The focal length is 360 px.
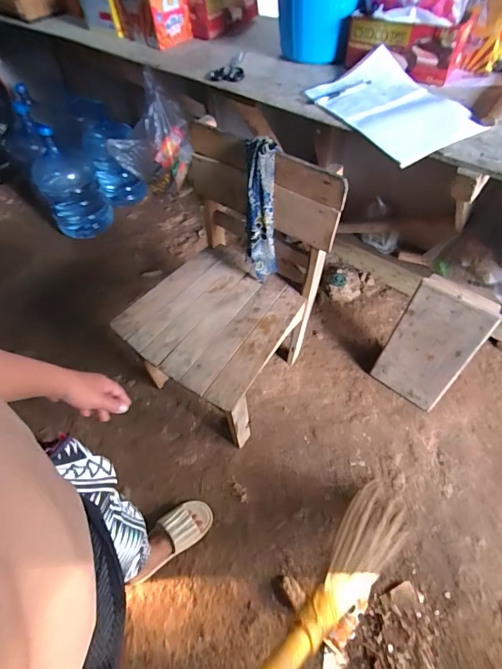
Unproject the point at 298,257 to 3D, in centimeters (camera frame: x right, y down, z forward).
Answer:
(12.1, -20.0, 91.4)

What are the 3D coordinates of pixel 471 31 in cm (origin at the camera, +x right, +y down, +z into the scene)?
(46.2, -63.6, 69.4)

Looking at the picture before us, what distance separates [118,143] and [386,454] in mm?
1239

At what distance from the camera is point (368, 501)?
3.526 ft

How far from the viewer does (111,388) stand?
594 mm

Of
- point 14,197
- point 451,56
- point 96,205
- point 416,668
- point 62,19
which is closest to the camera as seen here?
point 451,56

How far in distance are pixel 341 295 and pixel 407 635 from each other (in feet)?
3.420

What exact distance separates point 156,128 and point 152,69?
0.552 feet

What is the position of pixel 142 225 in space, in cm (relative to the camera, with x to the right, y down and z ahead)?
(-58.5, -59.7, 190.5)

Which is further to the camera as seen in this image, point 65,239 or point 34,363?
point 65,239

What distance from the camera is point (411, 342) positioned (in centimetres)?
114.3

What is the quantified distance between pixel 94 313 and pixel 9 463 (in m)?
1.795

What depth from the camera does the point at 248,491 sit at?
1140mm

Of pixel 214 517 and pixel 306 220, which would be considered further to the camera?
pixel 214 517

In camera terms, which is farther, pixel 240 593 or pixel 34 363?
pixel 240 593

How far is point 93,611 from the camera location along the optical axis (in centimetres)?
31.1

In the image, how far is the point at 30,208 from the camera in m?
1.972

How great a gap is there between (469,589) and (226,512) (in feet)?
2.130

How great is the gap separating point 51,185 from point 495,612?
2137 mm

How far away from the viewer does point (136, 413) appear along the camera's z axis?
1.285m

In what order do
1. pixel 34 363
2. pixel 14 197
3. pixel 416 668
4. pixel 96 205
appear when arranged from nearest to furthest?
pixel 34 363 < pixel 416 668 < pixel 96 205 < pixel 14 197

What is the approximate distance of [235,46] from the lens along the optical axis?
3.059 ft

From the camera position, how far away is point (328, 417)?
48.65 inches
